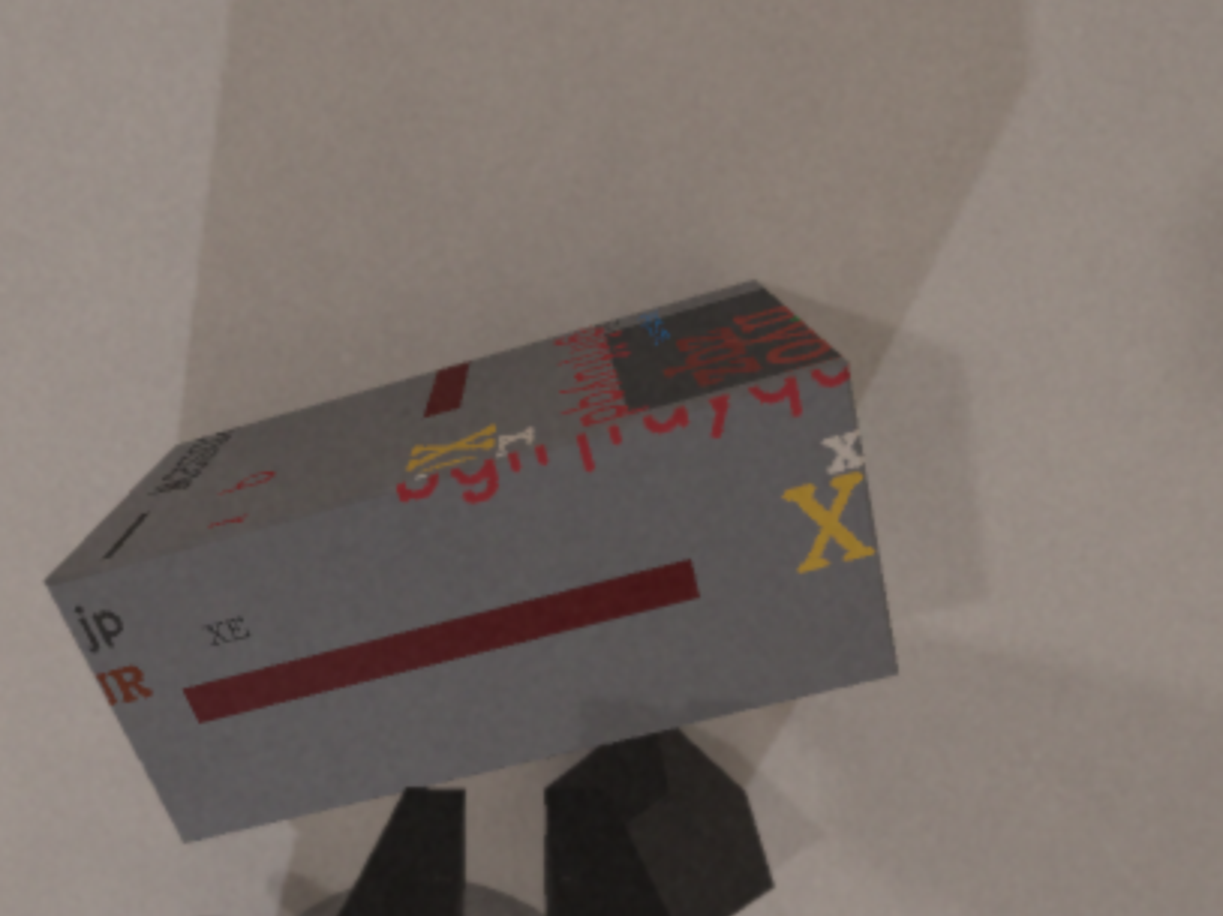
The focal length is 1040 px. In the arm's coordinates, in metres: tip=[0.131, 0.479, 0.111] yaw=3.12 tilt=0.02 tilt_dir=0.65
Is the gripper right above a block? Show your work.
Block: at (680, 824)
Spot straight below the gripper: (510, 670)
Gap right in the picture ≈ 0.032 m
Gap up in the picture ≈ -0.050 m
Picture right, in the arm's axes = (cos(yaw), sin(yaw)) = (cos(3.12), sin(3.12)) = (-1.000, 0.022)
Picture up, in the arm's axes = (-sin(yaw), cos(yaw)) = (-0.022, -1.000)
Move = gap right × picture right + gap up × picture up = 0.032 × (-1.000, 0.022) + (-0.050) × (-0.022, -1.000) = (-0.031, 0.051) m
Goal = tip + move = (0.131, 0.479) + (-0.031, 0.051) = (0.100, 0.530) m
Length of the move = √((-0.031)² + 0.051²) = 0.060 m
Lined up (within 0.02 m)? 0.060 ≥ 0.02, so no
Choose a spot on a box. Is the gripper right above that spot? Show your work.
Box: at (488, 566)
Spot straight below the gripper: (510, 670)
Gap right in the picture ≈ -0.003 m
Gap up in the picture ≈ 0.016 m
Picture right, in the arm's axes = (cos(yaw), sin(yaw)) = (cos(3.12), sin(3.12)) = (-1.000, 0.022)
Picture up, in the arm's axes = (-sin(yaw), cos(yaw)) = (-0.022, -1.000)
Move = gap right × picture right + gap up × picture up = -0.003 × (-1.000, 0.022) + 0.016 × (-0.022, -1.000) = (0.003, -0.016) m
Goal = tip + move = (0.131, 0.479) + (0.003, -0.016) = (0.134, 0.463) m
Length of the move = √(0.003² + (-0.016)²) = 0.016 m
Lined up (within 0.02 m)? 0.016 < 0.02, so yes
